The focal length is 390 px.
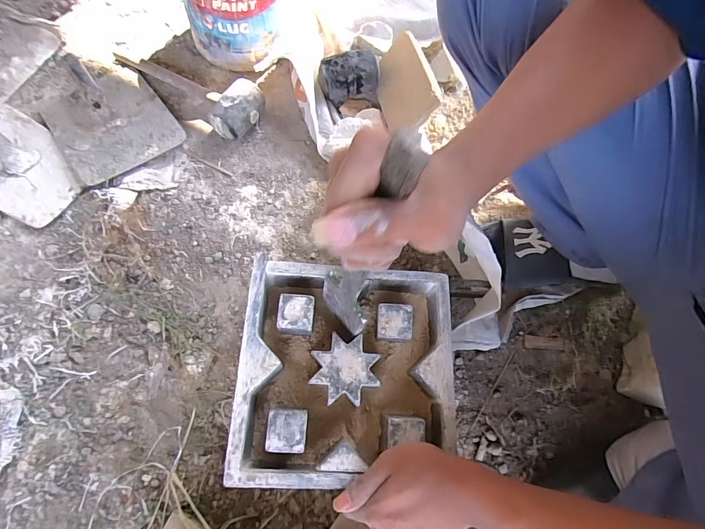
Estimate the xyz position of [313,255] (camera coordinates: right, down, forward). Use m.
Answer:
(-0.061, -0.014, 0.596)

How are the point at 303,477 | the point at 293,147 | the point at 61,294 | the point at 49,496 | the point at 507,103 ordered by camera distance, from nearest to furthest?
the point at 507,103 < the point at 303,477 < the point at 49,496 < the point at 61,294 < the point at 293,147

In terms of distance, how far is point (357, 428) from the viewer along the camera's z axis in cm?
43.8

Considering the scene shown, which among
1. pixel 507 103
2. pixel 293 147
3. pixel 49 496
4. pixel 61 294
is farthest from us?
pixel 293 147

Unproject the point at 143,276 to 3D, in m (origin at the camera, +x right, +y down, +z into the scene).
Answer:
(-0.298, 0.017, 0.550)

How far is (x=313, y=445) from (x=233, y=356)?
0.17 m

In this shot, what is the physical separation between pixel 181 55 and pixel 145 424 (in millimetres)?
610

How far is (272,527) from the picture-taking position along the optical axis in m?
0.47

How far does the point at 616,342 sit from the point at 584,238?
0.19 metres

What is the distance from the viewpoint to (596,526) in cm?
25.8

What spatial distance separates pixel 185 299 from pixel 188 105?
13.46 inches

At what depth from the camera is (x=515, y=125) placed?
26.9 centimetres

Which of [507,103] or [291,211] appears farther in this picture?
[291,211]

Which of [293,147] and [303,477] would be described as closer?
[303,477]

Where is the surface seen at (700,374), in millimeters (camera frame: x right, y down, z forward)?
(318, 101, 353)

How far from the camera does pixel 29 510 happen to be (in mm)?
452

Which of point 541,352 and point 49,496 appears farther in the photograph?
point 541,352

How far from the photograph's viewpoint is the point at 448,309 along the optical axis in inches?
17.34

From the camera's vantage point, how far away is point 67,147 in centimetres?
59.6

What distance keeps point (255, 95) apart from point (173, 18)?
263 millimetres

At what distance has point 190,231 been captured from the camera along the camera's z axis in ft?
1.91

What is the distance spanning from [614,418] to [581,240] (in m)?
0.25

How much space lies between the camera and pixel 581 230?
0.49 metres
